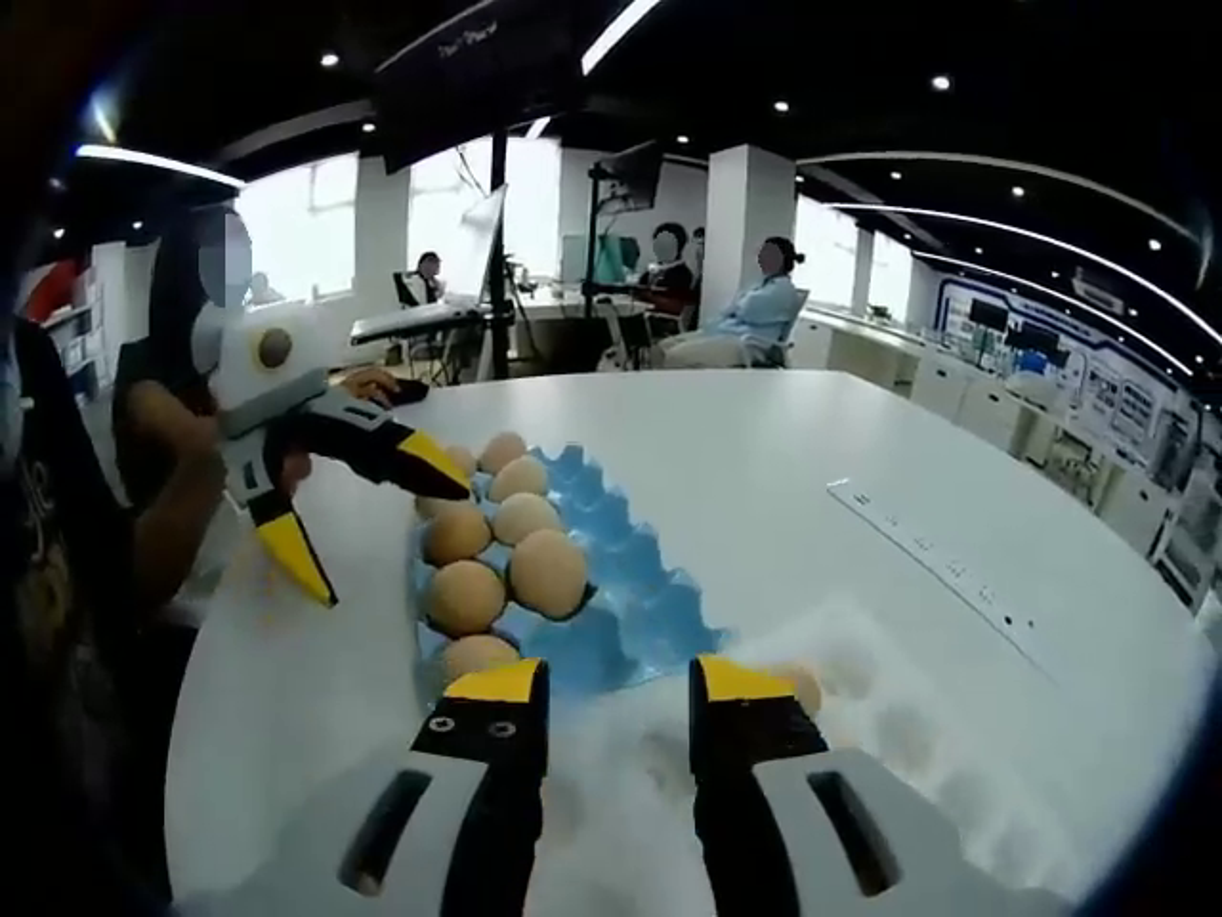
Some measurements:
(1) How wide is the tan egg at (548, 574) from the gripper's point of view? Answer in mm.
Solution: For the tan egg at (548, 574), the width is 39 millimetres.
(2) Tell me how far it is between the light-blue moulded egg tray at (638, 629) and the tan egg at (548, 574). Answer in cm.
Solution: The Euclidean distance from the light-blue moulded egg tray at (638, 629) to the tan egg at (548, 574) measures 5.3 centimetres.
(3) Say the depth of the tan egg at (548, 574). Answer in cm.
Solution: The tan egg at (548, 574) appears at a camera distance of 19.2 centimetres.
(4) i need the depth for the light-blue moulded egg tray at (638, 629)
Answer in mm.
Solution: Measured from the camera, the light-blue moulded egg tray at (638, 629) is 191 millimetres away.
